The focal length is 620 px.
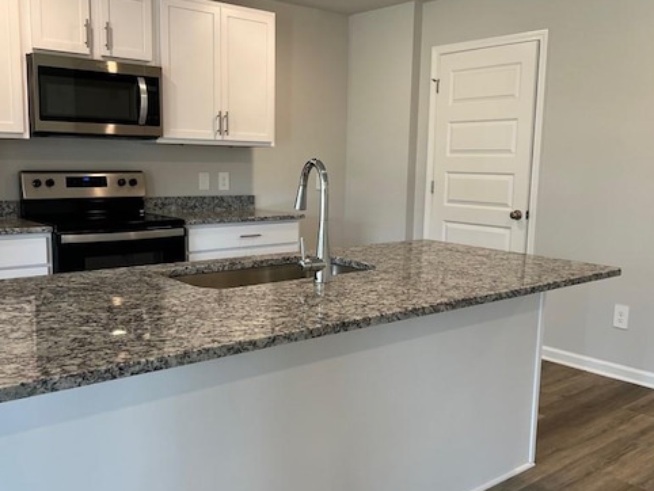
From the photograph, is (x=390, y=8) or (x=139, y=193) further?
(x=390, y=8)

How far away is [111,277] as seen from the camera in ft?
6.35

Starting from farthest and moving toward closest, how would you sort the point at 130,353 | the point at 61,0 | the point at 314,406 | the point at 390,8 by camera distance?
the point at 390,8
the point at 61,0
the point at 314,406
the point at 130,353

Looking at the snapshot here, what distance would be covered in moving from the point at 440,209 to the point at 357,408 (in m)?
2.92

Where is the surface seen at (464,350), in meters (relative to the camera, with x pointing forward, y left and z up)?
(2.17, -0.48, -0.37)

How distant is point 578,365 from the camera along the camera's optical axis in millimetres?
3865

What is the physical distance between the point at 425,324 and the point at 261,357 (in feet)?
2.08

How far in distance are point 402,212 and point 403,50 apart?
1184mm

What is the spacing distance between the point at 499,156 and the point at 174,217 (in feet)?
7.08

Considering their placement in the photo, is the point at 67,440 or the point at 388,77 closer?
the point at 67,440

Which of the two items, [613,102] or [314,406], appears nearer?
[314,406]

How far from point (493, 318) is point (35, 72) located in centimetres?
251

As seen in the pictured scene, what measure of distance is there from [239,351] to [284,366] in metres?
0.40

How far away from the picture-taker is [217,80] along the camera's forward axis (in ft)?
12.6

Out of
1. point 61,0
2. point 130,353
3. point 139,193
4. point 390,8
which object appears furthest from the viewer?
point 390,8

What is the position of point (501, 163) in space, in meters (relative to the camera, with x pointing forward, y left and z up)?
(4.17, -1.16, 0.54)

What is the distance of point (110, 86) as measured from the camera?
3.41m

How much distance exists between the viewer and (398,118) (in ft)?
15.3

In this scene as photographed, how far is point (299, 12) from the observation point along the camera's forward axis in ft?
15.3

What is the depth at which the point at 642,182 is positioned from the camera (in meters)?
3.51

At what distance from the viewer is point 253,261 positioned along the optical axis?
91.0 inches

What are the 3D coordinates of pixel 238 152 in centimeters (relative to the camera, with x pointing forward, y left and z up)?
(445, 64, 66)

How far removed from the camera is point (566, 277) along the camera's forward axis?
214 centimetres
